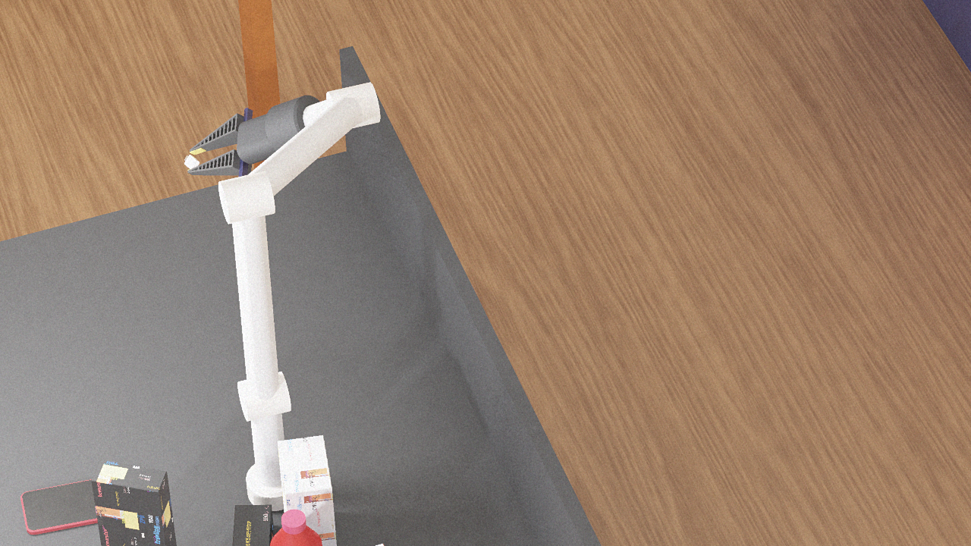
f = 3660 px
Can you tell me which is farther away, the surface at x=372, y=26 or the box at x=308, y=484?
surface at x=372, y=26
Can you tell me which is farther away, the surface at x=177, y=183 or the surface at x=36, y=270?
surface at x=177, y=183
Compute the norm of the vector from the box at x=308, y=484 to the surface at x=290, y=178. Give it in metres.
0.41
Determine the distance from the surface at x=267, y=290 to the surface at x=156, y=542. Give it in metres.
0.38
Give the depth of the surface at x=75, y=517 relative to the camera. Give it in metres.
4.75
